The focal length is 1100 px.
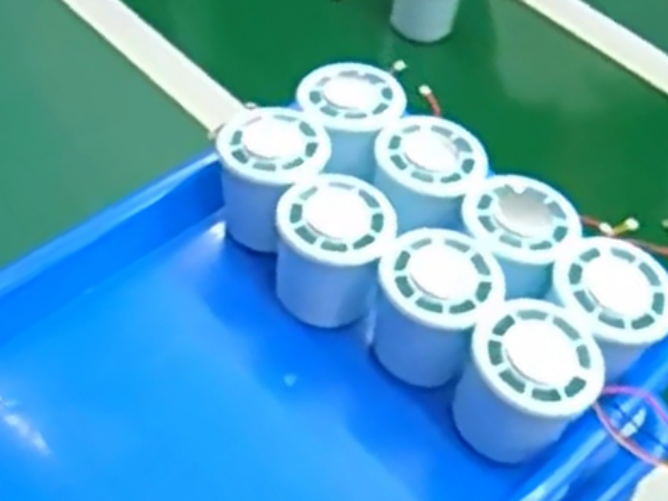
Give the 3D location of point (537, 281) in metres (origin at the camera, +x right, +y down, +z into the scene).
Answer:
(0.097, 0.015, 0.534)

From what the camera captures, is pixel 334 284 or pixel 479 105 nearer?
pixel 334 284

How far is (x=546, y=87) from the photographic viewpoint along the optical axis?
141.7cm

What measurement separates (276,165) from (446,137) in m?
0.10

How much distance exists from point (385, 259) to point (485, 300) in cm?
5.0

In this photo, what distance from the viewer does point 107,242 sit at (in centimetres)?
56.1

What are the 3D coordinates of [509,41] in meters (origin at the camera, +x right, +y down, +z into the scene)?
(0.222, -0.266, 1.393)

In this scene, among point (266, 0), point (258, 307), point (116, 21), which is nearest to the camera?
point (258, 307)

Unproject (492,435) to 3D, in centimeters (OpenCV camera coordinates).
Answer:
(7.3, 8.5, 51.8)

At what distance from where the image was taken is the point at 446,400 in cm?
53.9

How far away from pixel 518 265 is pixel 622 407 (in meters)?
0.08

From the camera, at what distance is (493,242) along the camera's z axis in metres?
0.54

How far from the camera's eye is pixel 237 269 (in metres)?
0.60

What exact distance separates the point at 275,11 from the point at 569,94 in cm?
43.5

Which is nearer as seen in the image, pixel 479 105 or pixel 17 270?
pixel 17 270

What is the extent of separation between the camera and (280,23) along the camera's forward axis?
119.8 centimetres

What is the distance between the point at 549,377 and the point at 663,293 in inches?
3.14

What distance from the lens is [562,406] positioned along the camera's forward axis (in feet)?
1.58

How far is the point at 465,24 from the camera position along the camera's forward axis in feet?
4.52

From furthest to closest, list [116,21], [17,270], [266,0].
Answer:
[266,0]
[116,21]
[17,270]

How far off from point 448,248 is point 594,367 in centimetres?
8.6

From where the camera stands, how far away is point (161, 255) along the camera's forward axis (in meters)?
0.59

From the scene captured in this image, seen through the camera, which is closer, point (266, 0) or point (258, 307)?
point (258, 307)
